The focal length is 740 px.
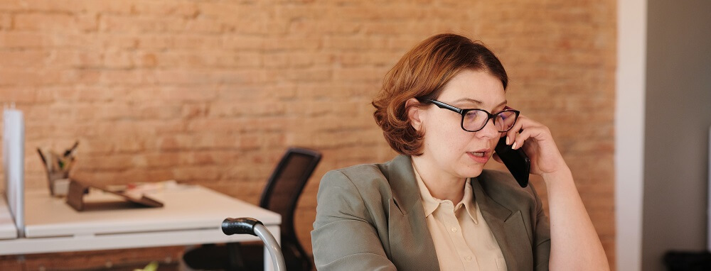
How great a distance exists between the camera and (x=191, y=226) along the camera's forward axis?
2.47m

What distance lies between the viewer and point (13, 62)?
141 inches

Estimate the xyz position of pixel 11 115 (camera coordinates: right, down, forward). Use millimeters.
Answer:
(-1224, -70, 2625)

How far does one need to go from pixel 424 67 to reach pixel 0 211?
6.74 ft

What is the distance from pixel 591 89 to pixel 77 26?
9.72ft

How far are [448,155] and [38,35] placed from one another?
110 inches

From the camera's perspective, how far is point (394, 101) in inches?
60.6

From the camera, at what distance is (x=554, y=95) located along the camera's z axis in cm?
445

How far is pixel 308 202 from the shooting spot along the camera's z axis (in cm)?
412

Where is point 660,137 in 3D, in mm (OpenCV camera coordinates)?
(1688, 14, 4074)

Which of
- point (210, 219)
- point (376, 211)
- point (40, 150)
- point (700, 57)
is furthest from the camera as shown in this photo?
point (700, 57)

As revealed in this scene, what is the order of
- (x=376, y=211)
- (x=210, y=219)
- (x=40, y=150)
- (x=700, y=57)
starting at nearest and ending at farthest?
(x=376, y=211) < (x=210, y=219) < (x=40, y=150) < (x=700, y=57)

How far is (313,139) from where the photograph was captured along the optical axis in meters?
4.11

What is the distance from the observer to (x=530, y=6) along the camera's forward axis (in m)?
4.37

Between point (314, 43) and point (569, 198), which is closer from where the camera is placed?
point (569, 198)

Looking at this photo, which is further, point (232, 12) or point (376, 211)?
point (232, 12)

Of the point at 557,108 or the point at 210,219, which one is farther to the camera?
the point at 557,108

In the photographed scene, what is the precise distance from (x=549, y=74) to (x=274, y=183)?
6.35ft

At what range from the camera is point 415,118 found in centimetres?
155

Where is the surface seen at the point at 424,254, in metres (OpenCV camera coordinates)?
(0.13, 0.22, 1.38)

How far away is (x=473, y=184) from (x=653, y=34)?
286cm

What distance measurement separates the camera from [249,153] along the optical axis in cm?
402

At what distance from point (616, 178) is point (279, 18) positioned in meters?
2.25
